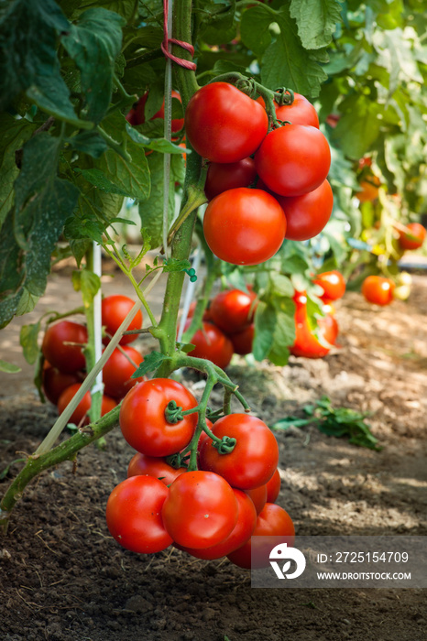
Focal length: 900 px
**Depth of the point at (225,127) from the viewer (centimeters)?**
Roughly 80.3 centimeters.

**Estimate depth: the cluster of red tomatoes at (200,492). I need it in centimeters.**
Approximately 80.8 centimeters.

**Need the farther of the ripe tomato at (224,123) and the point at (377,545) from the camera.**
The more distant is the point at (377,545).

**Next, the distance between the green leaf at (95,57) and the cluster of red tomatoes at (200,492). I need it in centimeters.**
Somewhere around 38.5 centimeters.

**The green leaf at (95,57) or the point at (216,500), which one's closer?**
The green leaf at (95,57).

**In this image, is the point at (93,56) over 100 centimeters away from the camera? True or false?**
false

